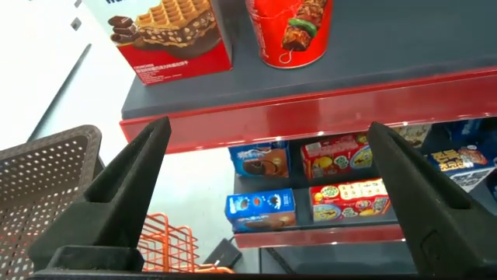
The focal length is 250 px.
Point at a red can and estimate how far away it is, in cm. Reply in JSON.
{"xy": [290, 22], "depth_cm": 20.3}
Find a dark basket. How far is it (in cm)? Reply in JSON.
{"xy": [50, 166], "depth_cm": 36.9}
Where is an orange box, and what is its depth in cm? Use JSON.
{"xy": [356, 198], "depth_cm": 48.0}
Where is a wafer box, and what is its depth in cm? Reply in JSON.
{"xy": [166, 33], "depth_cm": 22.1}
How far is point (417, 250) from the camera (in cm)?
8.8
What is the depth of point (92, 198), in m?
0.08
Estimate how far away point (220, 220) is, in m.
1.14
